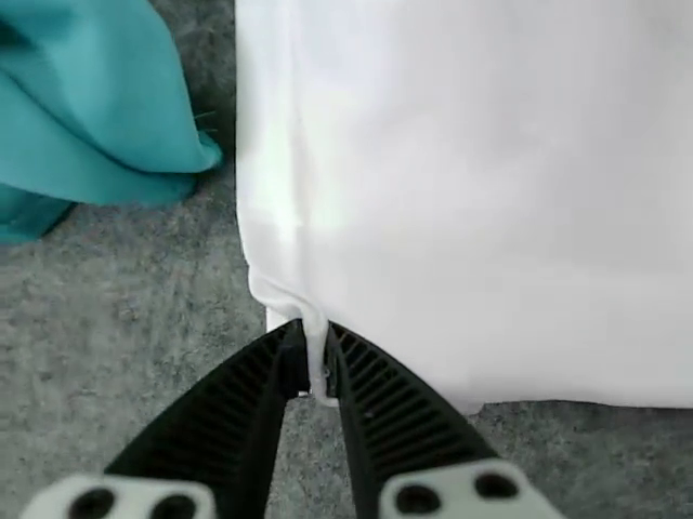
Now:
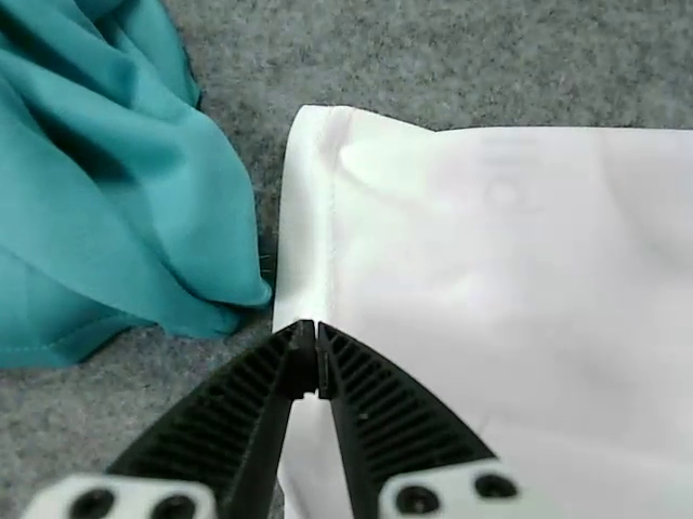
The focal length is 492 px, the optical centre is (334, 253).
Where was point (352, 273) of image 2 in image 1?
[302, 124]
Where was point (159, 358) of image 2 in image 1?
[120, 224]
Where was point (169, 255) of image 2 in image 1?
[93, 134]
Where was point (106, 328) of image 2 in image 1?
[57, 203]
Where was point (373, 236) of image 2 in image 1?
[321, 80]
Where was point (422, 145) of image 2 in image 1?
out of view
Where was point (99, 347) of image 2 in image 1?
[57, 219]
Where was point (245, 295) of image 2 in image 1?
[188, 164]
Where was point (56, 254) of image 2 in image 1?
out of view
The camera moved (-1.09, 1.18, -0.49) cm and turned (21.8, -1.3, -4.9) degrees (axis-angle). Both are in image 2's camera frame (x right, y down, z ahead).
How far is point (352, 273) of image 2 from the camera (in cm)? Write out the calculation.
In image 1: (302, 124)
Lens distortion: small
With the camera's turn undone = (302, 124) rotated by (-21.8, 1.3, 4.9) degrees = (317, 312)
Disparity in y = 312 - 273 = 39 px
Pixels from centre = 312 - 253 = 59 px
Depth = (focal length · move down - pixels from centre · move ahead) / disparity = (492 · 1.18 - 59 · (-0.49)) / 39 = (580.56 - (-28.91)) / 39 = 609.47 / 39 = 15.6 cm
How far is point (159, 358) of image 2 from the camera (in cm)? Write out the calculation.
In image 1: (120, 224)
Lens distortion: small
With the camera's turn undone = (120, 224) rotated by (-21.8, 1.3, 4.9) degrees = (119, 397)
Disparity in x = 119 - 159 = -40 px
Pixels from centre = 119 - 334 = -215 px
Depth = (focal length · move right - pixels from centre · move ahead) / disparity = (492 · (-1.09) - (-215) · (-0.49)) / (-40) = (-536.28 - 105.35) / (-40) = -641.63 / (-40) = 16.0 cm
